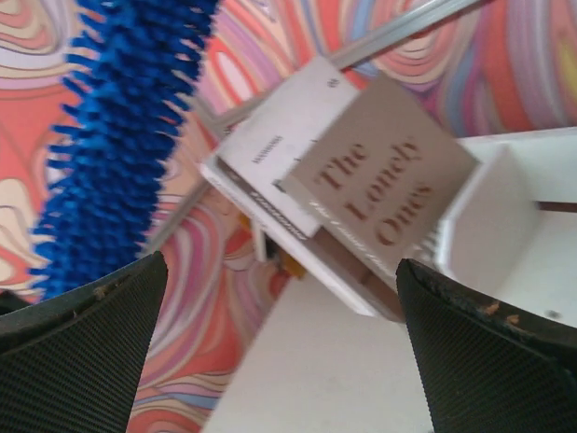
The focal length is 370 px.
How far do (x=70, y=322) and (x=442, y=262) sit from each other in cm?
31.1

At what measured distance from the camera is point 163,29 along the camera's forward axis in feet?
0.891

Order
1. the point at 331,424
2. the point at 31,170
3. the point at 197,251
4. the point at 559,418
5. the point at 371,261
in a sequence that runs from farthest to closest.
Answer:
the point at 197,251, the point at 31,170, the point at 331,424, the point at 371,261, the point at 559,418

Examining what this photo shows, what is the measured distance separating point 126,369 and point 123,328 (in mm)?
14

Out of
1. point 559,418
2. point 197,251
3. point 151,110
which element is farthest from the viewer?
point 197,251

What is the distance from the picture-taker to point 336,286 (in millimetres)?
435

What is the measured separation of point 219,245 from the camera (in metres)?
0.999

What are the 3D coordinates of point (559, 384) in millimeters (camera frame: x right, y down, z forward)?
(46, 29, 63)

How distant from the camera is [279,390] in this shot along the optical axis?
2.621 ft

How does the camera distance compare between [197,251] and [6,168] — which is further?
[197,251]

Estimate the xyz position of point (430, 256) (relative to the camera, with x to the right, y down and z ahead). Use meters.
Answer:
(0.139, 0.039, 0.362)

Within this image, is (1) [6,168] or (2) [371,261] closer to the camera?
(2) [371,261]

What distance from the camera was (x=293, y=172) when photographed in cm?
33.9

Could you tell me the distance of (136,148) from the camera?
29.0 centimetres

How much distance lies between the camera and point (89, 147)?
0.280m

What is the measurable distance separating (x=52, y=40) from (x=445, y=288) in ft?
3.033

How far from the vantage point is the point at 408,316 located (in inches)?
5.38

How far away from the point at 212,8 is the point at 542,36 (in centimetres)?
50.2

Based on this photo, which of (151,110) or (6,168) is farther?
(6,168)

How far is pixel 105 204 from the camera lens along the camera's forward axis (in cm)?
29.7

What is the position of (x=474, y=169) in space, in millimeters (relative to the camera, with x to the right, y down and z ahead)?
(197, -50, 390)

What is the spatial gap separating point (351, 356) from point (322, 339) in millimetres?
100

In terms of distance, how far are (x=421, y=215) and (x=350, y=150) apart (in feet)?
0.316
